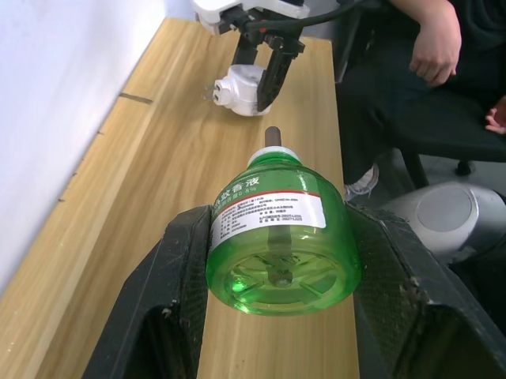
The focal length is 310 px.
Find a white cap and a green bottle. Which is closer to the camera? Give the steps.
White cap: pixel (273, 149), depth: about 11.0 cm
Green bottle: pixel (283, 260), depth: about 7.7 cm
Comparison: 7.7 < 11.0
Answer: green bottle
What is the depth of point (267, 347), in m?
0.24
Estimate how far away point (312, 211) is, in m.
0.08
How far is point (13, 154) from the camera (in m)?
0.25
